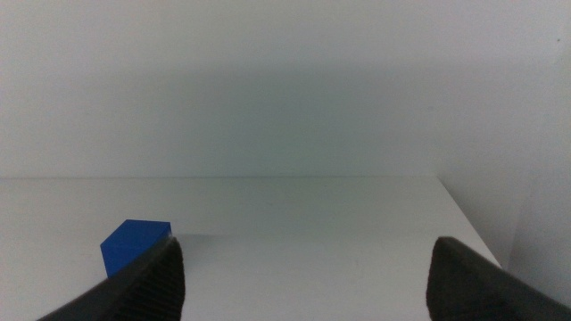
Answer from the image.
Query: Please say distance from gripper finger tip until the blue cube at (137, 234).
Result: 0.330 m
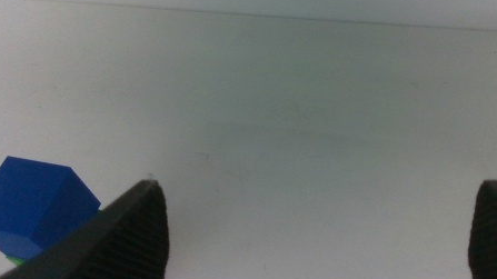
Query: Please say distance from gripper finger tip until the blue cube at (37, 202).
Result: 0.263 m
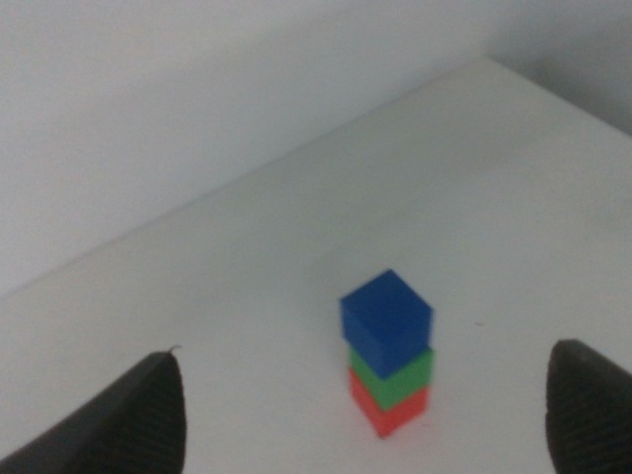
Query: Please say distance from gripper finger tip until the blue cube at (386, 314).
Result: 0.312 m
